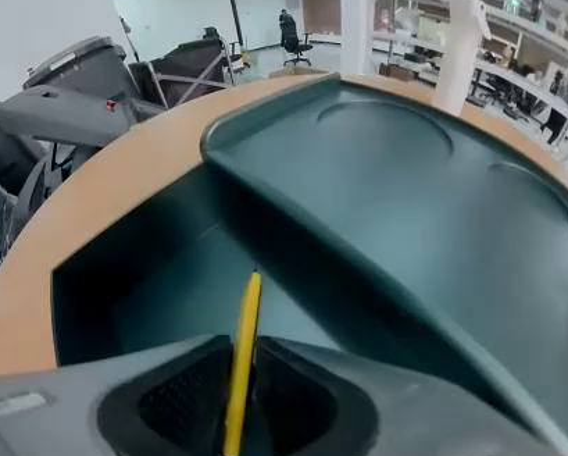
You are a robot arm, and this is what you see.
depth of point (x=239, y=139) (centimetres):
12.2
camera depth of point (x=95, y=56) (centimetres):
56.6
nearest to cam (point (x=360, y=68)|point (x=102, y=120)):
point (x=102, y=120)
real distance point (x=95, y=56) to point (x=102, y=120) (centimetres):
71.0
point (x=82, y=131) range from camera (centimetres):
30.1
